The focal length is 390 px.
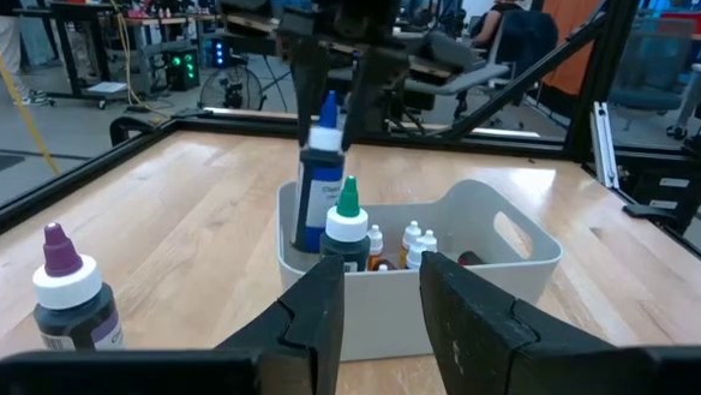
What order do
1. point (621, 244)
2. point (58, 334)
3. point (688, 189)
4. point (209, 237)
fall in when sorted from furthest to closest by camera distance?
point (688, 189)
point (621, 244)
point (209, 237)
point (58, 334)

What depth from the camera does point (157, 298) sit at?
1.001 ft

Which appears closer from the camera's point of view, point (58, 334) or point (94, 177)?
point (58, 334)

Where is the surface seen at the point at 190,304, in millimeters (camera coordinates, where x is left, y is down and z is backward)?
(126, 84, -301)

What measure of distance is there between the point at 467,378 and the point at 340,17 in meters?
0.25

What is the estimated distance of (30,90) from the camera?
11.297 feet

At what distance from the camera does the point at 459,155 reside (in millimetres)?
668

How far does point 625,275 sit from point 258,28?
1.307ft

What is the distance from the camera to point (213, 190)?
1.596 ft

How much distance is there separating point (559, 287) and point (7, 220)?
53.6 cm

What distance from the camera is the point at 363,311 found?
0.770 feet

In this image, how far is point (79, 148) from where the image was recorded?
2.63 meters

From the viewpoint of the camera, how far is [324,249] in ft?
0.81

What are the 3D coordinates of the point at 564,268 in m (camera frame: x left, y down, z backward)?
(-0.207, 0.069, -0.379)

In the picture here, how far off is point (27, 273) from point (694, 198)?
93.8 cm

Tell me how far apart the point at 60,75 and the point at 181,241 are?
436.5 cm

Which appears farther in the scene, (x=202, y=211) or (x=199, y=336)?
(x=202, y=211)

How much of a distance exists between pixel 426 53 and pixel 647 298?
290 mm

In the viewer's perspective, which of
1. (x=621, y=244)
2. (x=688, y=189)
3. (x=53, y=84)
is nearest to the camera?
(x=621, y=244)

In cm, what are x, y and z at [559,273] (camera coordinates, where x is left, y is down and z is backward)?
(-19.9, 7.2, -37.2)

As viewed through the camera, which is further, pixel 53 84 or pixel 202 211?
pixel 53 84

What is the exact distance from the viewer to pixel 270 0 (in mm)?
261

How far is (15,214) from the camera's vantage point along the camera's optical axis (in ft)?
1.27
